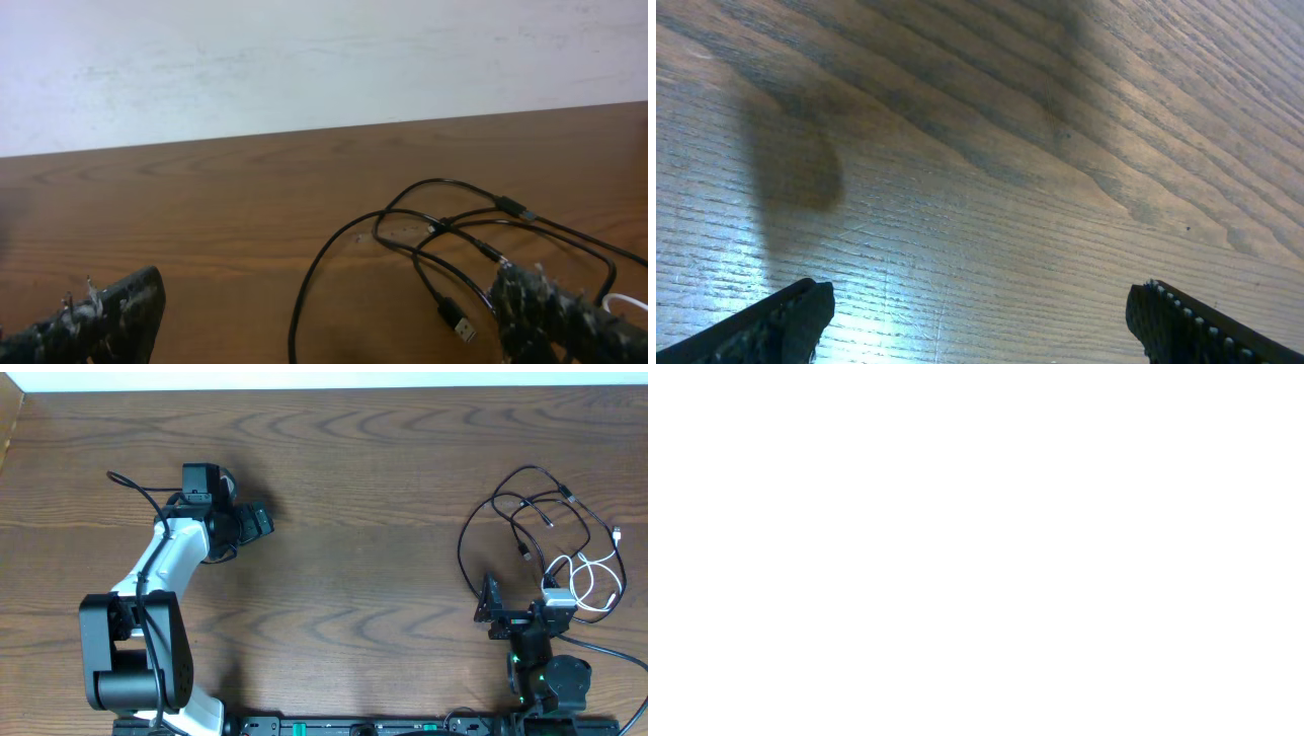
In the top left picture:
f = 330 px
Q: Would lining up on the plug seen at (457, 323) mean heading right? Return a boolean.
A: true
Q: What is the forward (approach-axis) distance from the jaw tips to the plug seen at (457, 323)? Reply in plain English.
A: Counting only the direction the gripper points, the plug seen at (457, 323) is ahead of the jaw tips by 11.0cm.
Q: Using the camera on the wrist, should the hand be nudged up or down to point right at the plug seen at (457, 323)? Reply in plain English.
A: Per the wrist feed, pointing the jaws at the plug seen at (457, 323) needs a move down.
